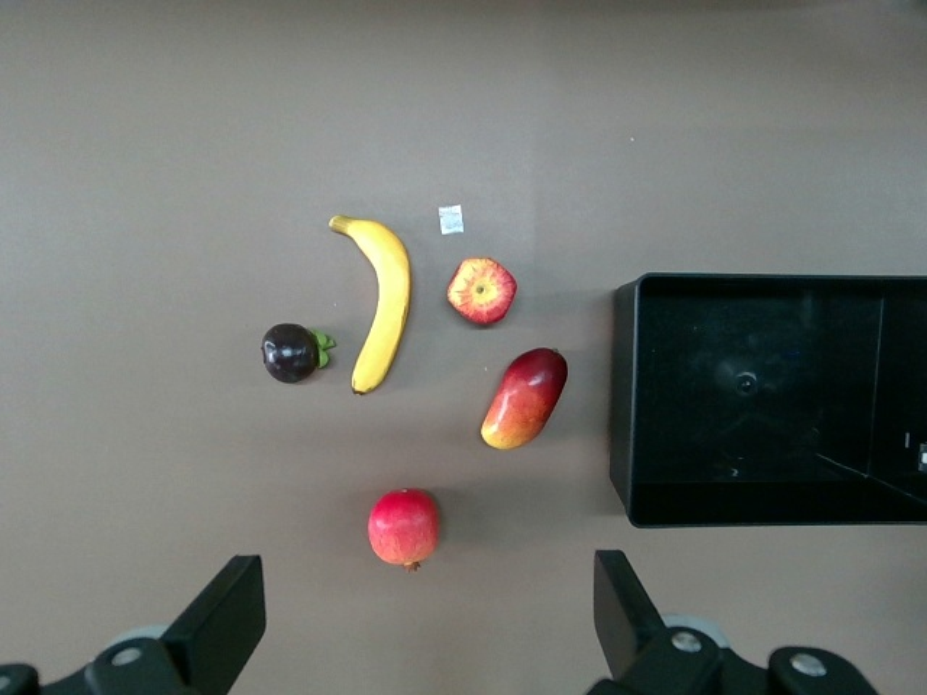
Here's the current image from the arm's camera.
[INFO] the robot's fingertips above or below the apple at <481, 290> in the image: below
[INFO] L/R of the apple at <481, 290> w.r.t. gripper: right
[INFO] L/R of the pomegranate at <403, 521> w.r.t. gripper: left
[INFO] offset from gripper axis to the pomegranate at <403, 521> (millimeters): 58 to the left, 149 down
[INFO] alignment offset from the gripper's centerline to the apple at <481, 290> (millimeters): 23 to the right, 90 up
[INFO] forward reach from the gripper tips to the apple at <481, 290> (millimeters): 406
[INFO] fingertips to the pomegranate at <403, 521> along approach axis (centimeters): 40.8
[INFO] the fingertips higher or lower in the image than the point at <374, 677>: higher
